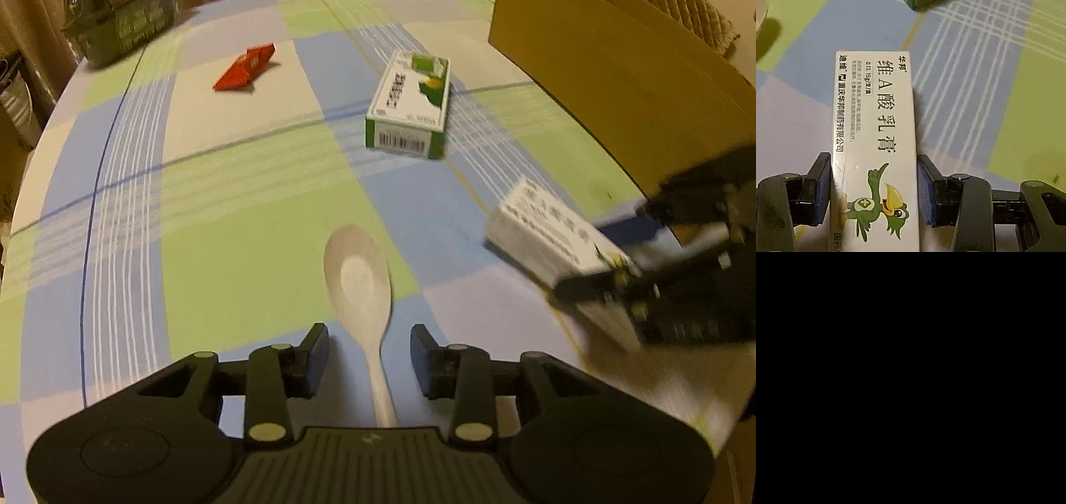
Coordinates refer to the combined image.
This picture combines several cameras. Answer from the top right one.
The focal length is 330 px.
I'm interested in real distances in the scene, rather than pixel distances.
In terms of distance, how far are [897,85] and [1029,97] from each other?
10.1 centimetres

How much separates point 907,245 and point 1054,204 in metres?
0.059

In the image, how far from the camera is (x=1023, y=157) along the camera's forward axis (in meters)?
0.191

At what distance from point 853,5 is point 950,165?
0.133 m

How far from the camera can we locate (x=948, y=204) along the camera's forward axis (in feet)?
0.331

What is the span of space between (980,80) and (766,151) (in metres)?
0.137

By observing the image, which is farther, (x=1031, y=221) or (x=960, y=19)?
(x=960, y=19)

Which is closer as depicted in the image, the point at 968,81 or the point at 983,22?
the point at 968,81

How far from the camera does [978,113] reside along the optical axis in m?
0.201

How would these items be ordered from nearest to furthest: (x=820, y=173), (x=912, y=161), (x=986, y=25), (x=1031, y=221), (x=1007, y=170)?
(x=1031, y=221), (x=820, y=173), (x=912, y=161), (x=1007, y=170), (x=986, y=25)

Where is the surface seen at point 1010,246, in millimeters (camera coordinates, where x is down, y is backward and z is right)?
(58, -152, 48)

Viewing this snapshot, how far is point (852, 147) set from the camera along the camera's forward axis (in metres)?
0.135

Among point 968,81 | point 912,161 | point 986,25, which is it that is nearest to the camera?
point 912,161

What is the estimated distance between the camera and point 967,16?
23.4cm

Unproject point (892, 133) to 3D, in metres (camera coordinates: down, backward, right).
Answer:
(0.003, -0.139, -0.008)

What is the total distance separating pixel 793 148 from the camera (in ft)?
0.606

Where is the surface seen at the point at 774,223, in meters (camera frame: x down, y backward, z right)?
(0.023, -0.072, -0.030)

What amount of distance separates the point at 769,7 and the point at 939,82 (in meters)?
0.138

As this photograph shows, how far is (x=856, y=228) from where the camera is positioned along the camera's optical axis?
0.122 m

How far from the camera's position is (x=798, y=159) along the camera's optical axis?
0.182 metres

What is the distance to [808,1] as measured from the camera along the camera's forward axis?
232mm

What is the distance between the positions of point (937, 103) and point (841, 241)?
0.108 metres
